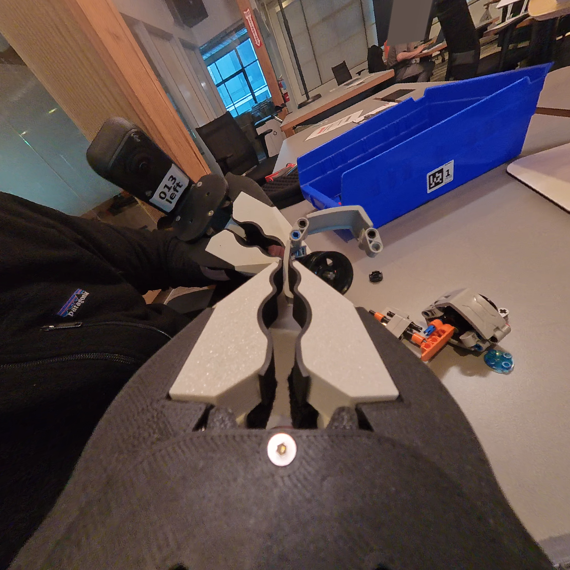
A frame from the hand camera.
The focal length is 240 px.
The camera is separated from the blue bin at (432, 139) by 29.6 centimetres.
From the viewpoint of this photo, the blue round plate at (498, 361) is 17.1 centimetres away.
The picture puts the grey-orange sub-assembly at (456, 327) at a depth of 18.1 centimetres.
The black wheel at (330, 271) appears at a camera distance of 15.7 centimetres.
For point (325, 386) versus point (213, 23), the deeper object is point (213, 23).
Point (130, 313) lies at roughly 31.7 centimetres from the camera.
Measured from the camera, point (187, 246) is 22.8 centimetres away.
